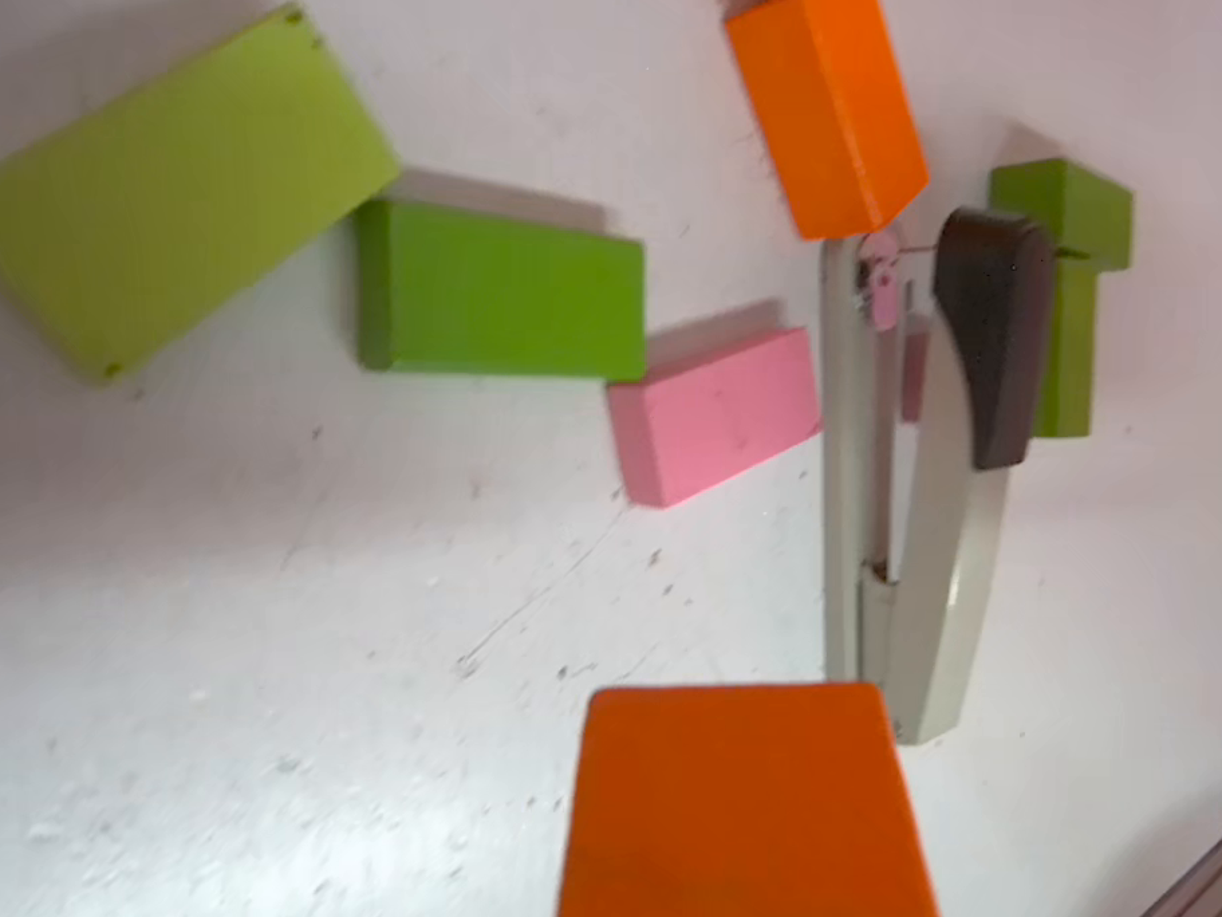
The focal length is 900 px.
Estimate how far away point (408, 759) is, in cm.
18.5
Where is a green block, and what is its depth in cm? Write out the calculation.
Pixel: (149, 208)
Endpoints: (12, 299), (349, 86)
Size in pixels = √((349 - 12)² + (299 - 86)²) = 399 px
Real size ≈ 5.9 cm
Depth = focal length · real size / size in pixels = 900 · 5.9 / 399 = 13.3 cm
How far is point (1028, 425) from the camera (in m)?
0.25
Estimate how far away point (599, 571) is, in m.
0.22
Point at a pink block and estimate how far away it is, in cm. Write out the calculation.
Pixel: (712, 414)
Endpoints: (699, 360), (736, 473)
Size in pixels = √((736 - 699)² + (473 - 360)²) = 119 px
Real size ≈ 2.8 cm
Depth = focal length · real size / size in pixels = 900 · 2.8 / 119 = 21.2 cm
